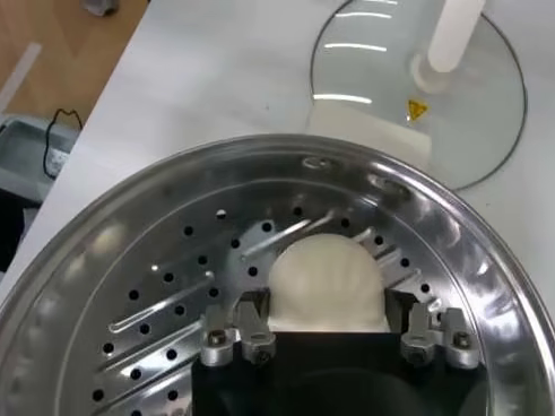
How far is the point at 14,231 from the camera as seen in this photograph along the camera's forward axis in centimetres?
86.9

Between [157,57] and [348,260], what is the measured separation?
374 mm

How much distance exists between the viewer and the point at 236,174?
0.234 m

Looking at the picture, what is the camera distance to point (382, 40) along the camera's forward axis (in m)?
0.472

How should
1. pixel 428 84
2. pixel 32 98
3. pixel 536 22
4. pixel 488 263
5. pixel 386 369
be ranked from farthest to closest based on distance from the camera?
pixel 32 98 → pixel 536 22 → pixel 428 84 → pixel 488 263 → pixel 386 369

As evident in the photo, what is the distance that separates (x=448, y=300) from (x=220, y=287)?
0.524 ft

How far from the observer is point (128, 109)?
0.450m

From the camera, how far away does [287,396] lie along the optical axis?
127 mm

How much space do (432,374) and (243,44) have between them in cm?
44.0

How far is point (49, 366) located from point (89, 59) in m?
1.323

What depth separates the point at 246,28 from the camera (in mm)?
475

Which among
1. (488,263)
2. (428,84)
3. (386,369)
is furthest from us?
(428,84)

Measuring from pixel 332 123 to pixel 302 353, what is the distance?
13.2 centimetres

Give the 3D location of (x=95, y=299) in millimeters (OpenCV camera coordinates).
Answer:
(-114, 57, 243)

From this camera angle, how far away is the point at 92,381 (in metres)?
0.245

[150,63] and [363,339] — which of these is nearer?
[363,339]

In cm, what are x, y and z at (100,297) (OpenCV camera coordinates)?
(-11.2, 5.7, 24.5)

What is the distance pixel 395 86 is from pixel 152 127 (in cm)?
30.0

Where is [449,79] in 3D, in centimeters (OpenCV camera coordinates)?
(21.3, -15.9, 44.0)

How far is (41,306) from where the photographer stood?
0.201 m

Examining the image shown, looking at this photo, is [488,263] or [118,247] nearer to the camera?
[488,263]

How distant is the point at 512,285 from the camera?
18.6 cm

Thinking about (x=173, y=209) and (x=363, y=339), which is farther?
(x=173, y=209)
